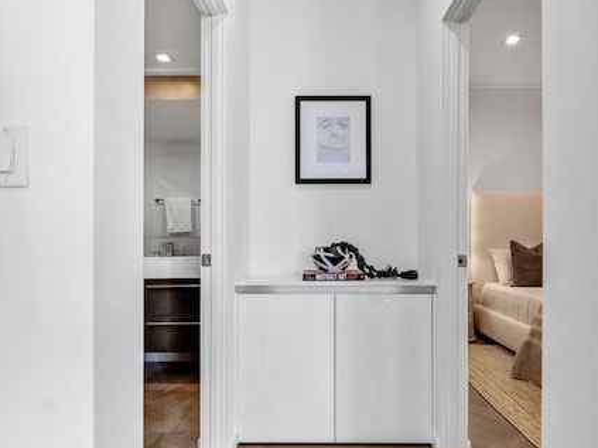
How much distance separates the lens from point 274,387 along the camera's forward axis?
7.48 ft

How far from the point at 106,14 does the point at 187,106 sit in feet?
10.1

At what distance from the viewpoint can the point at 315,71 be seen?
281 cm

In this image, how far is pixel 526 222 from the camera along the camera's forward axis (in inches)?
184

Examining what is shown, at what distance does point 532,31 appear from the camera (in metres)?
3.67

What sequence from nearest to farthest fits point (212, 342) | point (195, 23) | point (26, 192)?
1. point (26, 192)
2. point (212, 342)
3. point (195, 23)

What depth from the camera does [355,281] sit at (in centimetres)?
233

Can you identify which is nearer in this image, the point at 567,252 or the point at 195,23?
the point at 567,252

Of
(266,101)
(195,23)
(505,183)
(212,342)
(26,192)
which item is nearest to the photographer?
(26,192)

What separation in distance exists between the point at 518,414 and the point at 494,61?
3243mm

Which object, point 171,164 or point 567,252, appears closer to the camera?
point 567,252

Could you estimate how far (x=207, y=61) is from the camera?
2192 mm

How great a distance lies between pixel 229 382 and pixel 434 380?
3.37ft

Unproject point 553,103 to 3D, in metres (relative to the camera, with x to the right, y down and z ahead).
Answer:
(0.64, -0.30, 1.10)

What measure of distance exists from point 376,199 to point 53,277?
6.91ft

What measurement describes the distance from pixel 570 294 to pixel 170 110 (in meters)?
3.60

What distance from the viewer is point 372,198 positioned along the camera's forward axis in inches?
109

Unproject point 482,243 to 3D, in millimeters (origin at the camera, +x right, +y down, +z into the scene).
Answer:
(1966, 214, 4670)

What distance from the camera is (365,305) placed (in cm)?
228

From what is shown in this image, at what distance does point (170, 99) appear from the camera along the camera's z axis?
13.0 feet

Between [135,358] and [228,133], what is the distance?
4.39ft

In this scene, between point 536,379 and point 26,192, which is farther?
point 536,379

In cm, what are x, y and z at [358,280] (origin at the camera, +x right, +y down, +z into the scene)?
(33, 31, 240)
